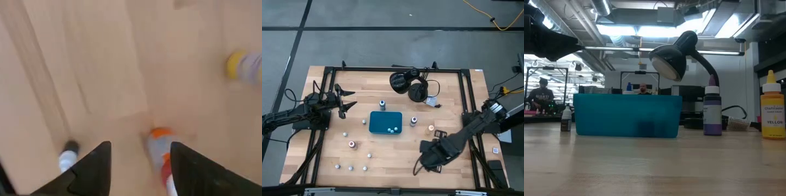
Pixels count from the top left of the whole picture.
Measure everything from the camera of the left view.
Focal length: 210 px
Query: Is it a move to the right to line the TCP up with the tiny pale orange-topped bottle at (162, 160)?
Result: yes
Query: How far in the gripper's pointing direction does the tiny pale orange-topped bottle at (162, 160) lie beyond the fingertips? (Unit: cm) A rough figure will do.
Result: 8 cm
